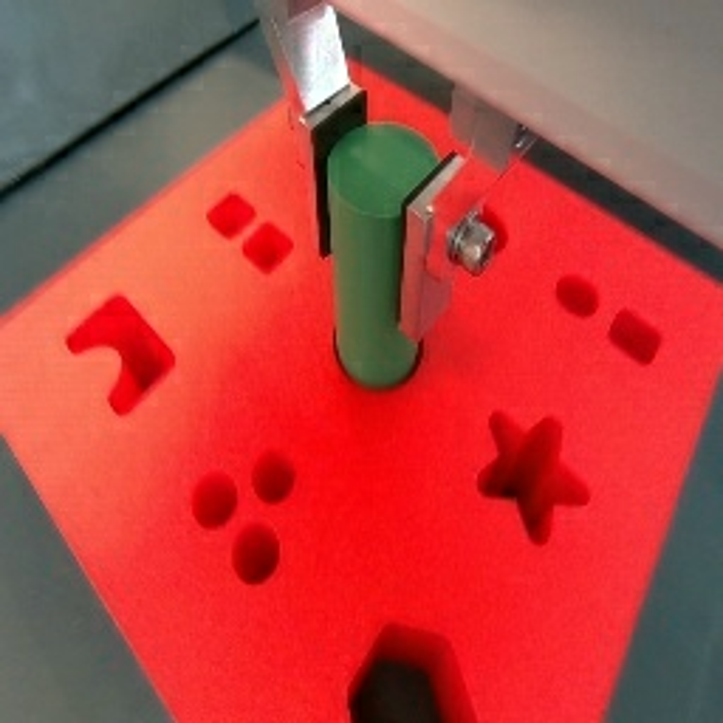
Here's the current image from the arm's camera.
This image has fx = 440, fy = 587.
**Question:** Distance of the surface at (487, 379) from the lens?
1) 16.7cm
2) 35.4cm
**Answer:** 1)

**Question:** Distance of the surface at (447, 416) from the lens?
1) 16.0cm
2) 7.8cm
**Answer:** 1)

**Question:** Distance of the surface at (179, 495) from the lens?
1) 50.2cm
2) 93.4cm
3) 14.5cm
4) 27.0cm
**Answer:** 3)

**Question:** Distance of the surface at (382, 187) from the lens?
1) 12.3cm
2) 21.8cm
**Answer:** 1)

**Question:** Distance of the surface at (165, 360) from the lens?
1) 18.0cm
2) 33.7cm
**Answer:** 1)

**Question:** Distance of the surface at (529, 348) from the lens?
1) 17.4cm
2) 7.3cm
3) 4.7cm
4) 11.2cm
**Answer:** 1)

